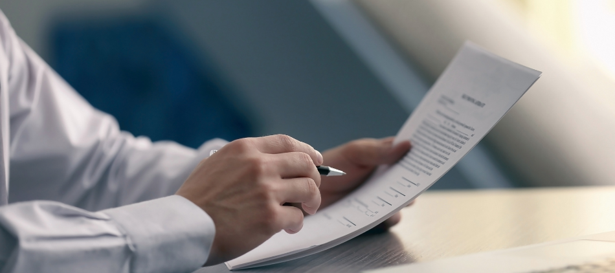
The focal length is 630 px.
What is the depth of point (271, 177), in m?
0.539
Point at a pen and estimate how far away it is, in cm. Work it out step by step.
Location: (320, 169)
Edge pixels: (209, 152), (345, 173)
Size in the image = √((345 - 209)² + (173 - 152)²) = 138 px
Real size ≈ 13.0 cm
Depth = focal length × real size / size in the image = 630 × 13.0 / 138 = 59.3 cm
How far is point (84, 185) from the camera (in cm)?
82.4
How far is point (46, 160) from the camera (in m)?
0.806
